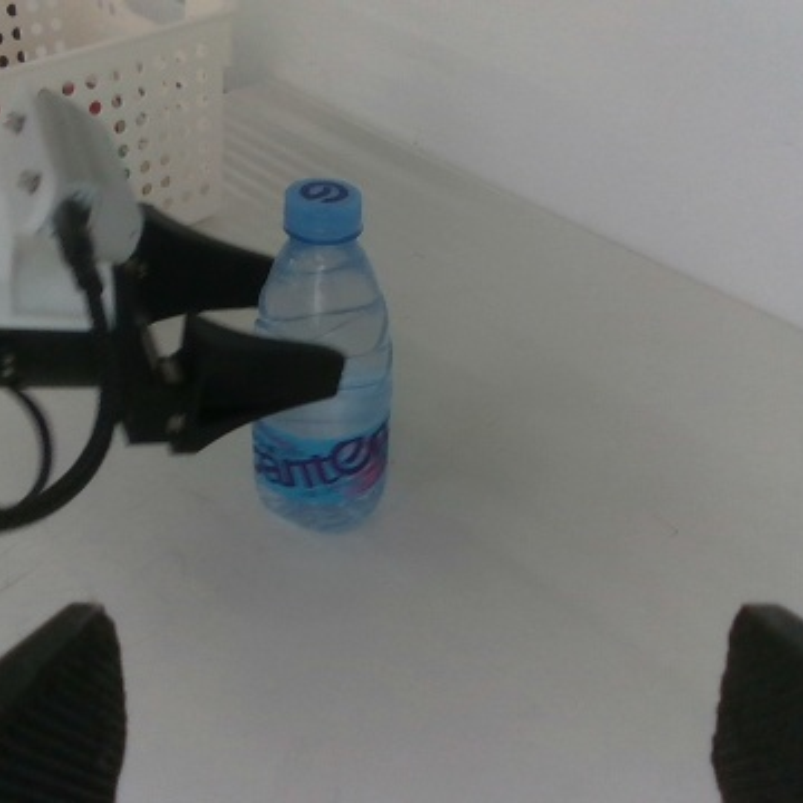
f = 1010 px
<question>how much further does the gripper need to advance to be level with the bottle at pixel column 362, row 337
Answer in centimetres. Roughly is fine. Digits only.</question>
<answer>30</answer>
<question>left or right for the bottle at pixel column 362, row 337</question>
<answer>left</answer>
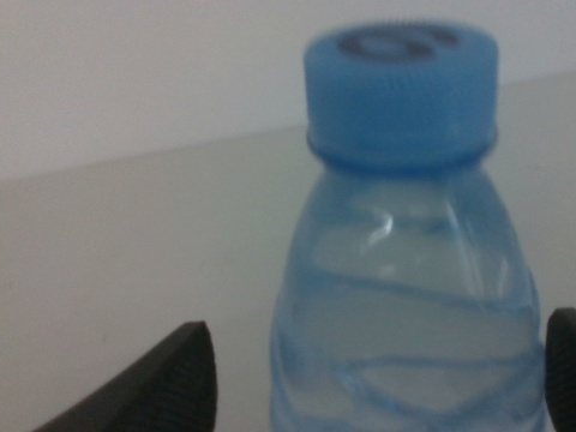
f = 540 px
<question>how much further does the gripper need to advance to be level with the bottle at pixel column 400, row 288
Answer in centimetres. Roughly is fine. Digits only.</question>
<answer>15</answer>
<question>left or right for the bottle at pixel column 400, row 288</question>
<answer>right</answer>
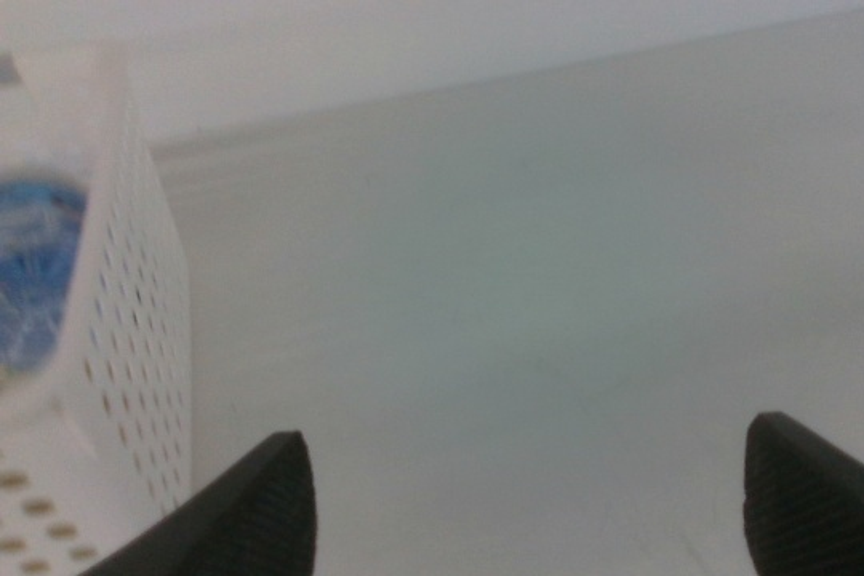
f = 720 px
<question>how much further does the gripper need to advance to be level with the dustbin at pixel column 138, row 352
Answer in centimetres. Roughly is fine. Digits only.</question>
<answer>16</answer>
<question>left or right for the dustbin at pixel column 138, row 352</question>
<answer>left</answer>
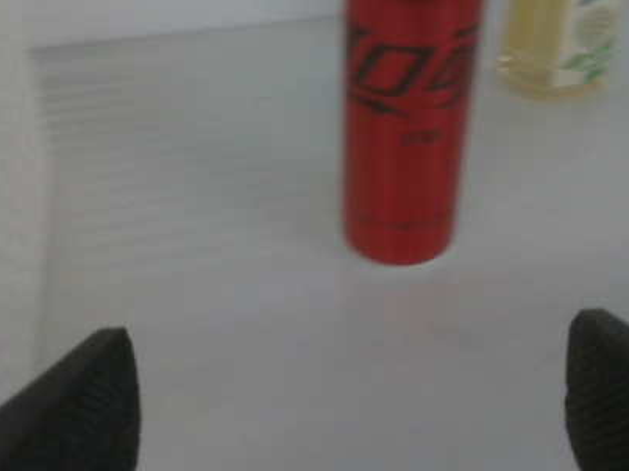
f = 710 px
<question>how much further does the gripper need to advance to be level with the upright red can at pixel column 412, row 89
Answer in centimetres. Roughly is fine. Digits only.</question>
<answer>17</answer>
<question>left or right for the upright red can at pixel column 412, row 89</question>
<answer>right</answer>
